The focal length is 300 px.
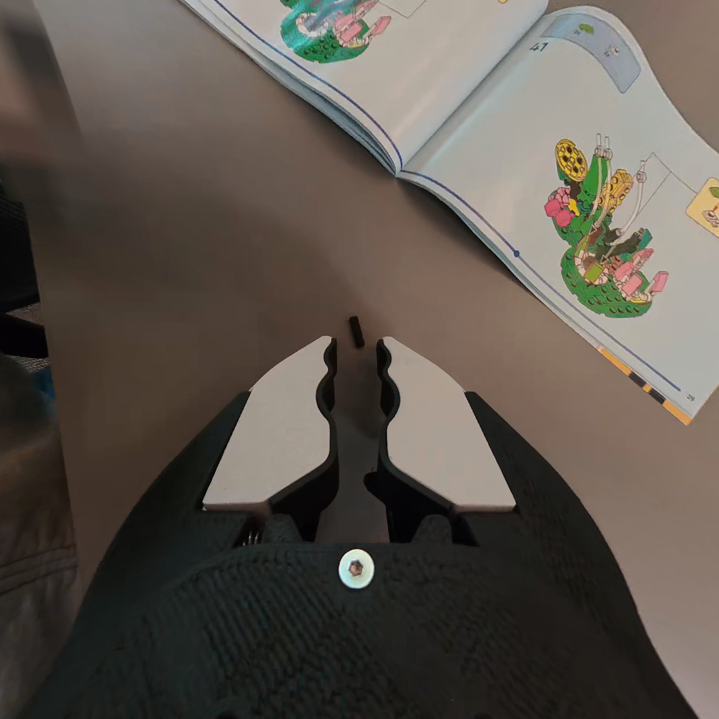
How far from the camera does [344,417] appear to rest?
0.148 m

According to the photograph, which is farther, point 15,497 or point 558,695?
point 15,497

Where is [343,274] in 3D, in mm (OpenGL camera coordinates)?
(-8, 43, -154)

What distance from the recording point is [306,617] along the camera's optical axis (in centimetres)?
4.4

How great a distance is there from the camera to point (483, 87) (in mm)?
161

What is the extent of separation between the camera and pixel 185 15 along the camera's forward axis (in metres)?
0.164

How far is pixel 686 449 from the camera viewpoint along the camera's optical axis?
0.150 metres

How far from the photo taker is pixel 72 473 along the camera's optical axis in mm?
143

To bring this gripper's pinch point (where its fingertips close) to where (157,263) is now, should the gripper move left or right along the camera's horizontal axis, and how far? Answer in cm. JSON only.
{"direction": "left", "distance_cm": 10.1}

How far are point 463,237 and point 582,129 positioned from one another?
0.078 meters

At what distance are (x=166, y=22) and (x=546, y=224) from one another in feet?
0.752

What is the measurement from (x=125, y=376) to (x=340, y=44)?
198mm

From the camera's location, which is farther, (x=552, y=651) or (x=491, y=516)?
(x=491, y=516)

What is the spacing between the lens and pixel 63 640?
166 millimetres

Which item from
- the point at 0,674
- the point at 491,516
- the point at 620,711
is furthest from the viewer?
the point at 0,674

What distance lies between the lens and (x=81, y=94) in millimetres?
158

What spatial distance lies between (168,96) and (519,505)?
9.34 inches

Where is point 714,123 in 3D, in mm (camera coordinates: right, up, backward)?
(195, 129, -165)

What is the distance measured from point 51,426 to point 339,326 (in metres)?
0.206

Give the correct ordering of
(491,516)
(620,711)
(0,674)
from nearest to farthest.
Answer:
(620,711)
(491,516)
(0,674)

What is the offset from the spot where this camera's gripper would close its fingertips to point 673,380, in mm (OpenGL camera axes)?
(160, -19, -9)

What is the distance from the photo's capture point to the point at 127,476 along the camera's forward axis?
0.470 feet

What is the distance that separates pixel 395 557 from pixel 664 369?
183mm

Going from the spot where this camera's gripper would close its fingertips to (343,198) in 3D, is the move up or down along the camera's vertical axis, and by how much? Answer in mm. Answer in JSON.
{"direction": "up", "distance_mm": 76}

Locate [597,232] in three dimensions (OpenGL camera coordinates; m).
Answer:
(0.124, 0.066, -0.157)

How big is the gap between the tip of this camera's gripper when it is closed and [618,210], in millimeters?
153
